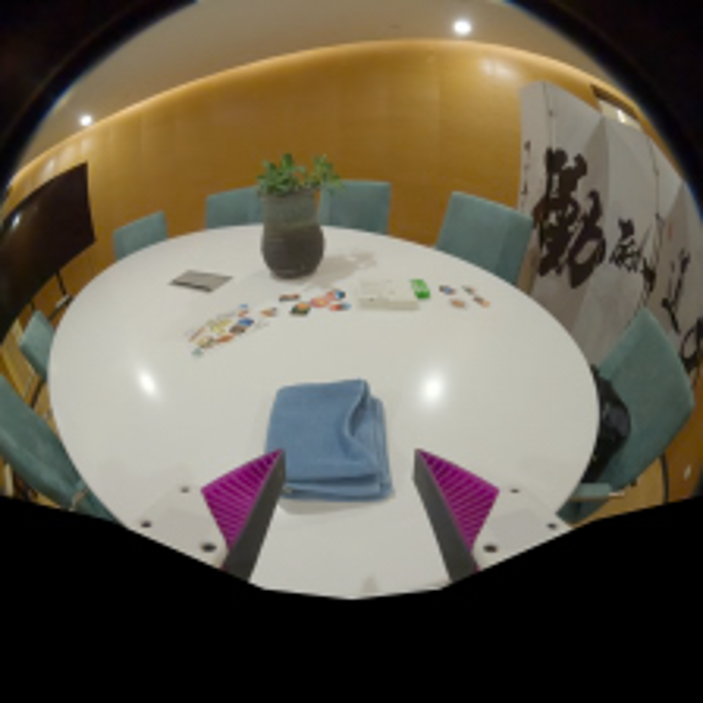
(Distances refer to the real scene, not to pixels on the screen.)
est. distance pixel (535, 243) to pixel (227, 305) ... 150.7cm
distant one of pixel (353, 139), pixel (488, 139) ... pixel (353, 139)
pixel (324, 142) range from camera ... 228.7cm
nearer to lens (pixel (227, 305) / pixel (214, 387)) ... pixel (214, 387)
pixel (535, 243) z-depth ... 117.1cm
